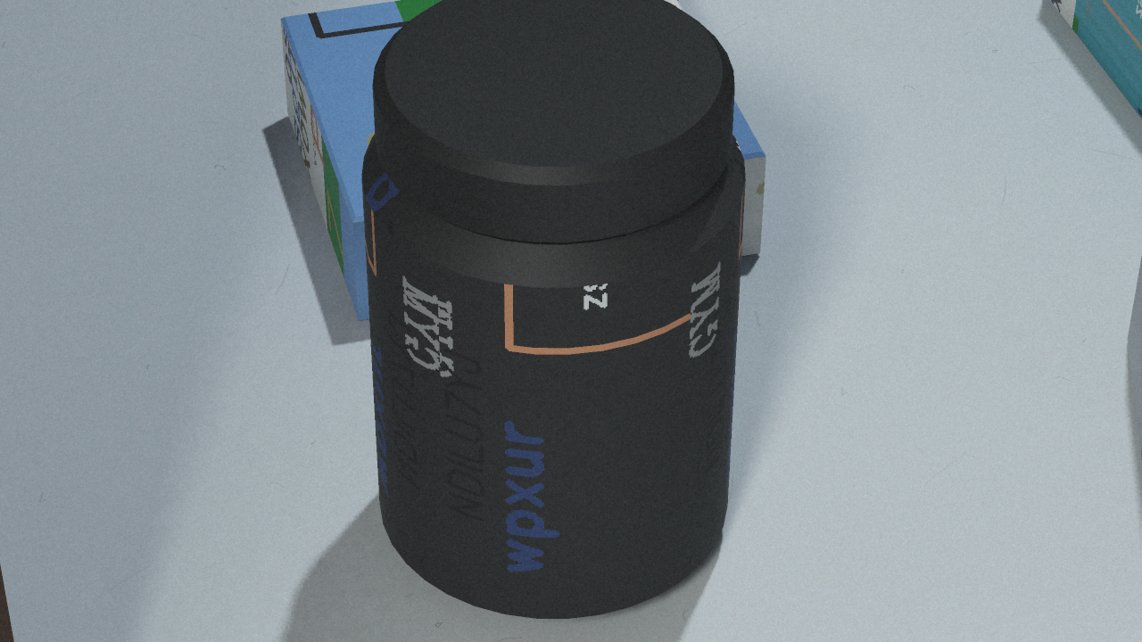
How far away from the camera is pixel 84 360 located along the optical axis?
21.14 inches

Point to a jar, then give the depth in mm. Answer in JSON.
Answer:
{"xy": [553, 299], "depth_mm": 430}

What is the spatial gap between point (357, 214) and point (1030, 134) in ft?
0.516

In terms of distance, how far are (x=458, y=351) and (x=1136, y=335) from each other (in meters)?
0.155

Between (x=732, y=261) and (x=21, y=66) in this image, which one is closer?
(x=732, y=261)

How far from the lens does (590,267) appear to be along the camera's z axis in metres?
0.429

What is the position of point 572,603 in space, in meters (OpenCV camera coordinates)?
(0.000, 0.049, 0.472)

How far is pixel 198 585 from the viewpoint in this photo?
1.605ft

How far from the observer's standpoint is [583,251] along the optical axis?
0.429 metres

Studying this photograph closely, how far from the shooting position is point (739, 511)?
50.4 cm

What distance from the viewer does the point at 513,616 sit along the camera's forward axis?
0.483 m

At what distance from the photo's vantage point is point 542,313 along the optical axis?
0.431 meters

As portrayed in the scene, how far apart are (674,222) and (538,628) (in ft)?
0.284

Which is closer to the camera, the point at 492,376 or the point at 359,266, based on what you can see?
the point at 492,376

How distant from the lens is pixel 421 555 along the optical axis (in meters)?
0.479

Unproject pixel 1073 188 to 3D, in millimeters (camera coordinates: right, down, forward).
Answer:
(107, -28, 582)

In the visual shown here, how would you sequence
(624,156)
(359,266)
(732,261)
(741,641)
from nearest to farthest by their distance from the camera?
(624,156) < (732,261) < (741,641) < (359,266)

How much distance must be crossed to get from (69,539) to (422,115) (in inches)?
4.74
